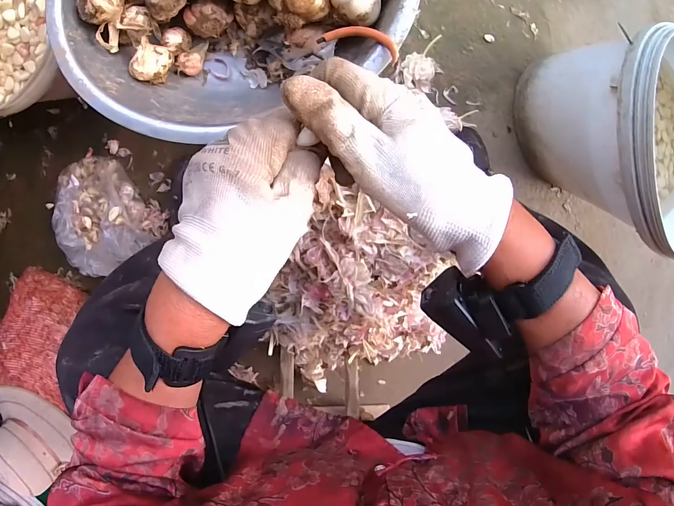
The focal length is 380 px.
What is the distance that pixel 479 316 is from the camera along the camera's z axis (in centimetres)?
22.1

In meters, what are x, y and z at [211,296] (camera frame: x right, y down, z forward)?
(-0.067, 0.023, 0.191)

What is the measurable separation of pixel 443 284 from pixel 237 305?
0.418ft

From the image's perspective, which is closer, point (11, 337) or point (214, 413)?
point (214, 413)

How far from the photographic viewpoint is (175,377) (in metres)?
0.206

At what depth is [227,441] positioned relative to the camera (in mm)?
320

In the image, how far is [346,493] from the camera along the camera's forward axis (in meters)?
0.211

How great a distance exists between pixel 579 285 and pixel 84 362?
1.196 ft

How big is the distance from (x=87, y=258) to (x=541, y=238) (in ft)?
2.385

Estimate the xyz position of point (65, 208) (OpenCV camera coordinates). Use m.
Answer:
(-0.524, -0.099, 0.595)

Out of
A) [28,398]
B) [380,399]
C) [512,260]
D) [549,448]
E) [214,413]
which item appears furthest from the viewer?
[380,399]

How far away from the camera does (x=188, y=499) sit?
0.212 metres

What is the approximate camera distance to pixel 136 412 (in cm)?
20.6

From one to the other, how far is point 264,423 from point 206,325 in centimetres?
20.7

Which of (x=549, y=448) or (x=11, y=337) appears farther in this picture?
(x=11, y=337)

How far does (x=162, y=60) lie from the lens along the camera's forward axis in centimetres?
28.3

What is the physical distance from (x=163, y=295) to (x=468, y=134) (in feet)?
1.874

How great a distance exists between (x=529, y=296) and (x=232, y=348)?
20.2 cm

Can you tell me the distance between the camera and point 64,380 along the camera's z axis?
0.244 m

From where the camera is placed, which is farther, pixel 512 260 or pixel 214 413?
pixel 214 413

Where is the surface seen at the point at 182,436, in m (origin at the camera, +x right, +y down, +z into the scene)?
(-0.107, 0.132, 0.229)

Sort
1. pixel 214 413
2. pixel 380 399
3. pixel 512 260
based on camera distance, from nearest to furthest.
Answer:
pixel 512 260 < pixel 214 413 < pixel 380 399

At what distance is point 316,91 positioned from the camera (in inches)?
7.01
